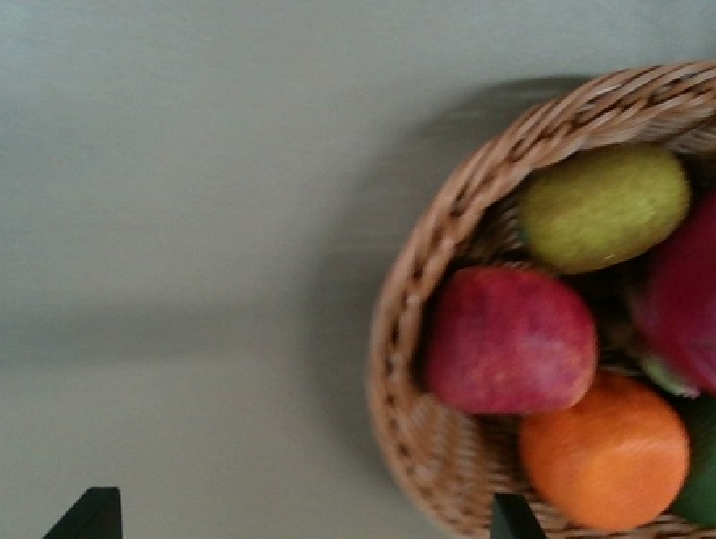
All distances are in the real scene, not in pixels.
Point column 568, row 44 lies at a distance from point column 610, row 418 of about 16.8 centimetres.
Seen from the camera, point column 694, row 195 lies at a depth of 25.4 centimetres.
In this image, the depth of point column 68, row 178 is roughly 28.9 centimetres.
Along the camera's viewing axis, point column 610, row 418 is 27.6 centimetres out.
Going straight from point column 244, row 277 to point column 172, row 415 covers 8.9 centimetres.
